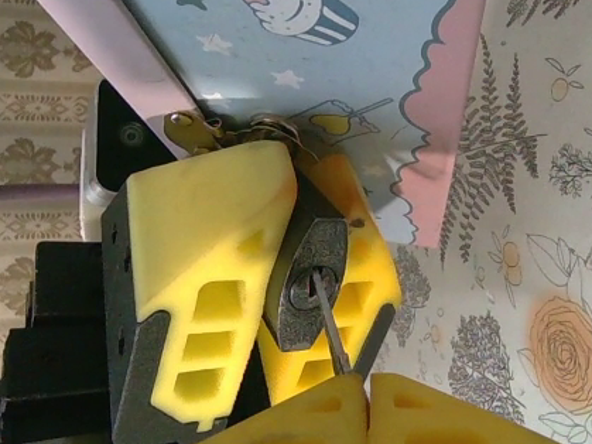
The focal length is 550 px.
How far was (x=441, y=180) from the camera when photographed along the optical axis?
0.129 meters

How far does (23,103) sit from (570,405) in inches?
27.26

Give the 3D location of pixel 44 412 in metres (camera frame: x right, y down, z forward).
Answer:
(-0.062, 0.047, 0.146)

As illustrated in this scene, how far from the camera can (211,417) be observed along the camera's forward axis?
0.125 meters

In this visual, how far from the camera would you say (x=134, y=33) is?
0.312 ft

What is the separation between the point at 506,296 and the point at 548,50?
96 mm

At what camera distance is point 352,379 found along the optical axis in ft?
0.286

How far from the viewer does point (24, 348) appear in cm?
14.9

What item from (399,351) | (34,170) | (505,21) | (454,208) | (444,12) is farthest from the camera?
(34,170)

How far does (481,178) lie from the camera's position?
0.229 meters

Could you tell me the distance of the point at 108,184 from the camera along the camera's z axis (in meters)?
0.179

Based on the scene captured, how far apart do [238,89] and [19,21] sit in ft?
2.289

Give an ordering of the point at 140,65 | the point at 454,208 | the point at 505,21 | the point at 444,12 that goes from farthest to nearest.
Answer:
the point at 454,208
the point at 505,21
the point at 140,65
the point at 444,12

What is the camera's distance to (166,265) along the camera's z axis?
0.348 ft

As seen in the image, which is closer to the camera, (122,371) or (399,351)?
(122,371)

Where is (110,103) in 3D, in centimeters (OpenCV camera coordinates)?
(-5.9, -3.8, 18.3)

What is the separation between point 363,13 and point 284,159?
35 millimetres

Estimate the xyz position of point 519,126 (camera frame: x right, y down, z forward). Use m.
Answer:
(0.085, -0.036, 0.201)

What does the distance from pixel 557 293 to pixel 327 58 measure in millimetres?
134

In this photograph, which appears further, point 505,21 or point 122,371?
point 505,21

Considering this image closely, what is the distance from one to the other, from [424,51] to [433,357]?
221mm

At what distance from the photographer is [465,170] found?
242 mm

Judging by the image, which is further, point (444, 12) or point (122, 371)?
point (122, 371)
